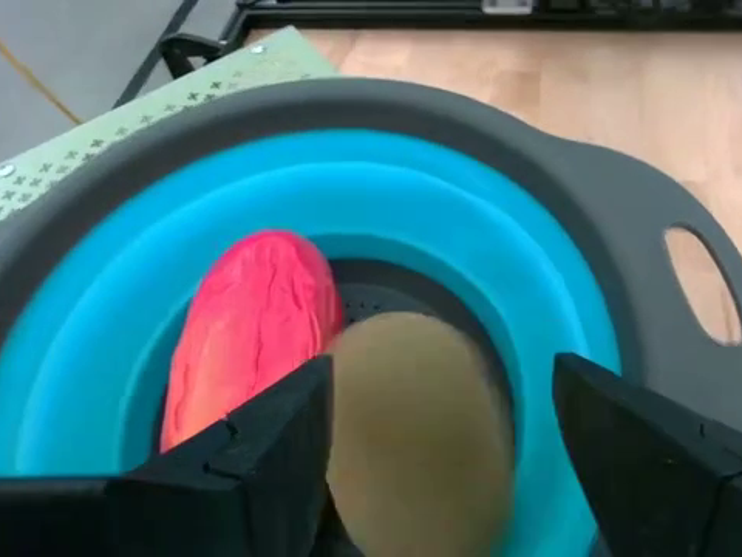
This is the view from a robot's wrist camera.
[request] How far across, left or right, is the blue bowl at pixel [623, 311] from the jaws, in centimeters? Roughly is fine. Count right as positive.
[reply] 5
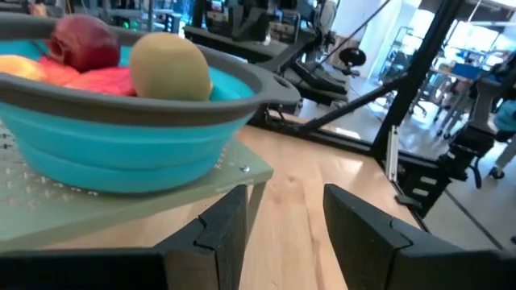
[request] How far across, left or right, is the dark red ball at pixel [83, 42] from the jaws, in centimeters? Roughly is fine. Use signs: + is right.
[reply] -15
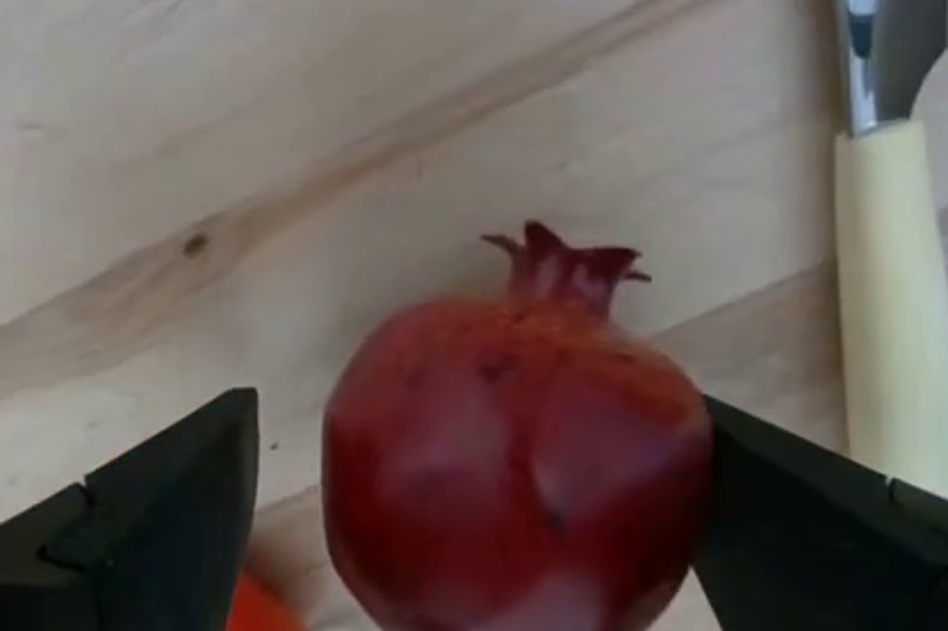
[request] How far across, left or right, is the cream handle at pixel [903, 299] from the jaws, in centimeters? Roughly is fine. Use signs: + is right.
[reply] 6
